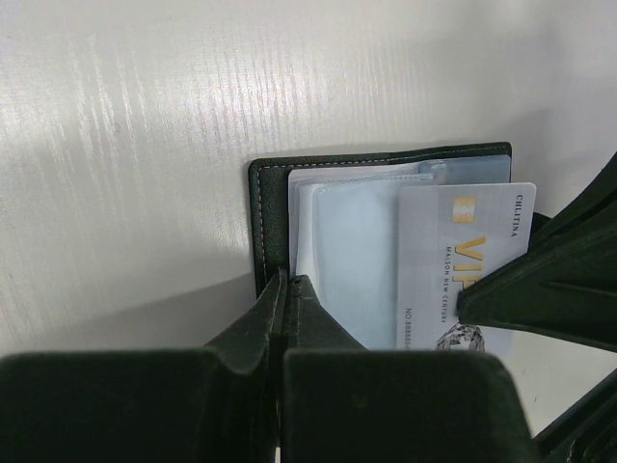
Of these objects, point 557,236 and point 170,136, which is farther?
point 557,236

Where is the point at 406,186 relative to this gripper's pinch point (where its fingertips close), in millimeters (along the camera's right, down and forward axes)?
(46, -39, 7)

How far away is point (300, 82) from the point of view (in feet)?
0.468

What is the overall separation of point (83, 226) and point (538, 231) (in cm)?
17.5

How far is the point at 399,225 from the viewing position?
0.159 m

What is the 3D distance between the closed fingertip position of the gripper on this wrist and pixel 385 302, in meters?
0.044

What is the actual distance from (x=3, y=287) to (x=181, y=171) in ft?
0.199

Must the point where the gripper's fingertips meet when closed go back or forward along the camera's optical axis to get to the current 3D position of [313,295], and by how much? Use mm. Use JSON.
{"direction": "back", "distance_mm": 32}

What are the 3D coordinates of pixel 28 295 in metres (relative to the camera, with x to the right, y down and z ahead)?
(-0.083, 0.017, 0.109)

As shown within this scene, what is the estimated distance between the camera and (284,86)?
0.140 meters

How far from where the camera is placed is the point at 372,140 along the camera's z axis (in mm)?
164

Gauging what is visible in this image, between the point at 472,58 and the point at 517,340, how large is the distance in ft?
0.599

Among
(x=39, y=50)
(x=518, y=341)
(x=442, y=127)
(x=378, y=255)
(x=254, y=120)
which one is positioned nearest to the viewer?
(x=39, y=50)

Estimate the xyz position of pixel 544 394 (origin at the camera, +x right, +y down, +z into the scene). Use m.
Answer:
(0.179, 0.121, 0.287)

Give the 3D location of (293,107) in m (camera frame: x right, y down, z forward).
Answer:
(-0.007, -0.049, 0.143)

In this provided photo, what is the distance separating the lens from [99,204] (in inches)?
4.54

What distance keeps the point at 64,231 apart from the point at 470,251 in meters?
0.149

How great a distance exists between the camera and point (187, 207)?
0.422 feet

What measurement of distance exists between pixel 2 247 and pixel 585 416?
43.9cm

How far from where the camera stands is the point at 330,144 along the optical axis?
15.4 centimetres

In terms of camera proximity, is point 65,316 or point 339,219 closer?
point 65,316

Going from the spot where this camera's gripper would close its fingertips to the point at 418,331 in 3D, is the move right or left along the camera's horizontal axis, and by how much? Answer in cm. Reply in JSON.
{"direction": "right", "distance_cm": 5.5}

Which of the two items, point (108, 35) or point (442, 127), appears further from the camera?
point (442, 127)

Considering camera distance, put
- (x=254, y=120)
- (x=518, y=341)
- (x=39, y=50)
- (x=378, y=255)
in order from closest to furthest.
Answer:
(x=39, y=50) < (x=254, y=120) < (x=378, y=255) < (x=518, y=341)

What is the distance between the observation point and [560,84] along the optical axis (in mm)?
232

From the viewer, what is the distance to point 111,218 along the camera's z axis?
11.7 cm

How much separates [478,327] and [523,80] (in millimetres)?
143
